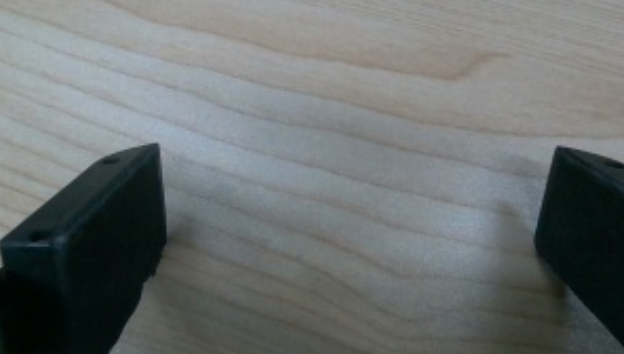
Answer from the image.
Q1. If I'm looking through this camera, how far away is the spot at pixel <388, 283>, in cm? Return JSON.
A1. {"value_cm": 10.1}

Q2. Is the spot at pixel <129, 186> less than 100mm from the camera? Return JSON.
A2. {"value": true}

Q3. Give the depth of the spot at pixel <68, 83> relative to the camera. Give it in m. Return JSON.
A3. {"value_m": 0.118}

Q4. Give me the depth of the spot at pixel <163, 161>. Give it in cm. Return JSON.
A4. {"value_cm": 11.1}

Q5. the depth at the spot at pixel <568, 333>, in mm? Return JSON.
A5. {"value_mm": 97}

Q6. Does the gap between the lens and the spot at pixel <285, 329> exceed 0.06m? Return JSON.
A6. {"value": true}

